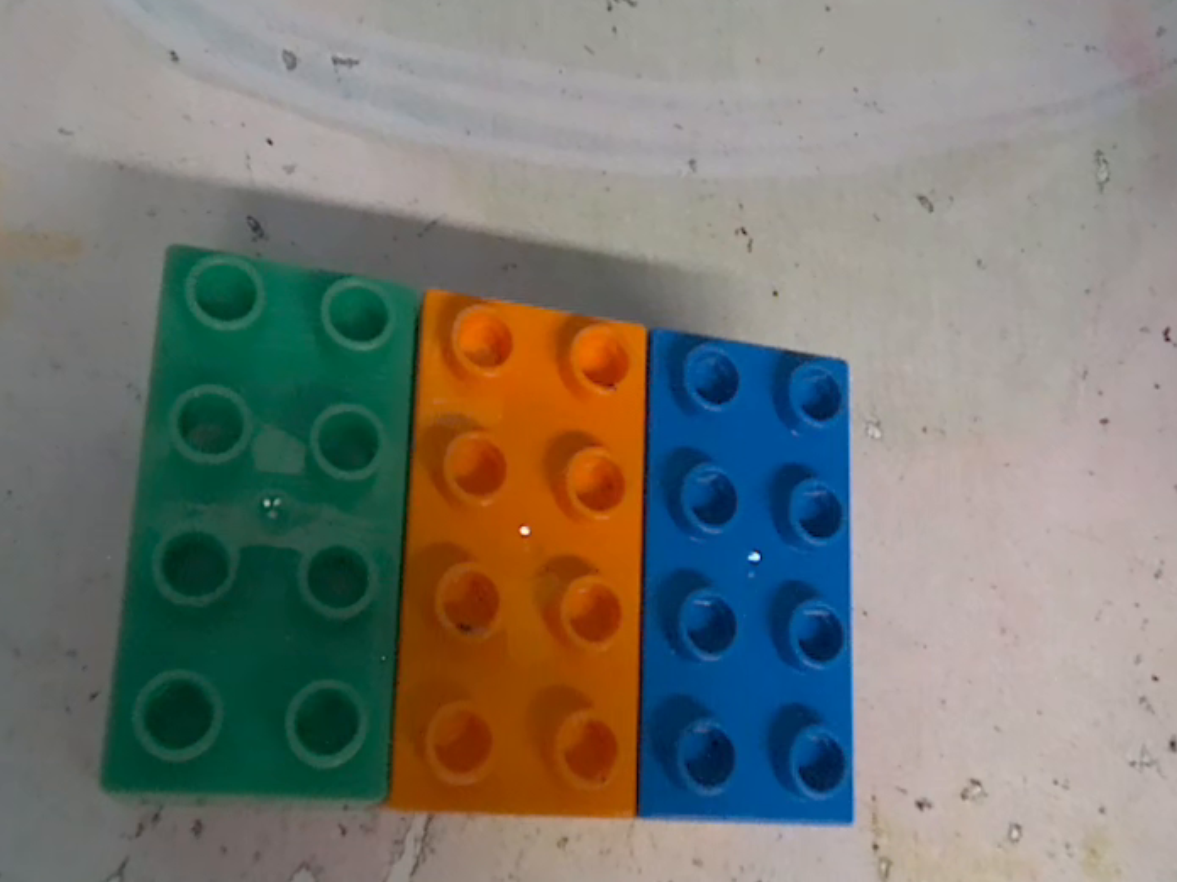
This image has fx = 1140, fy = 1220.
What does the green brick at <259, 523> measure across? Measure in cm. About 3.2 cm.
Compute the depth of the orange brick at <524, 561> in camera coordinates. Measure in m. About 0.149 m from the camera.
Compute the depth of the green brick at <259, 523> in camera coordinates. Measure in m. About 0.140 m.
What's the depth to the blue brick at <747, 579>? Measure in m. It's 0.159 m away.
